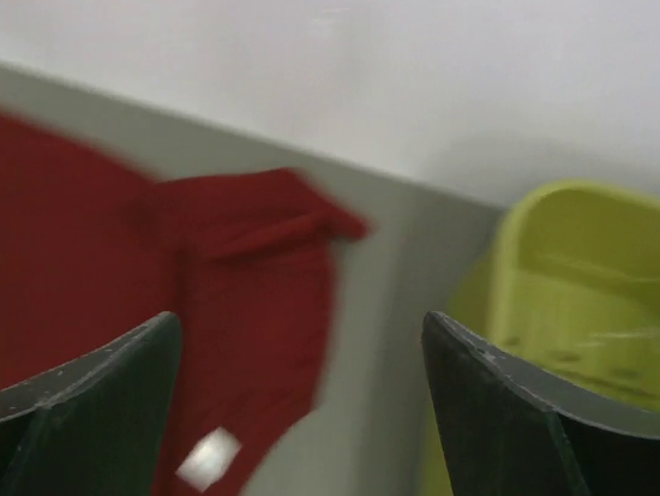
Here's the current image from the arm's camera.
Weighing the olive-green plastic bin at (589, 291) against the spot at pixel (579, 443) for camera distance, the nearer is the spot at pixel (579, 443).
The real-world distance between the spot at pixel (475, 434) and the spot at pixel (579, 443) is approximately 4.0 centimeters.
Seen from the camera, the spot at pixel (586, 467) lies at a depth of 6.4 centimeters.
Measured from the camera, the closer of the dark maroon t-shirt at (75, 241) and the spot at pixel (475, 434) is the spot at pixel (475, 434).
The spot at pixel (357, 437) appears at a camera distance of 42.0 centimeters.
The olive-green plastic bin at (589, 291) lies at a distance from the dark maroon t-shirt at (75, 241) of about 51.9 centimeters.
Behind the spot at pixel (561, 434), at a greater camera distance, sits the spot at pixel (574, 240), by 36.1 centimeters.
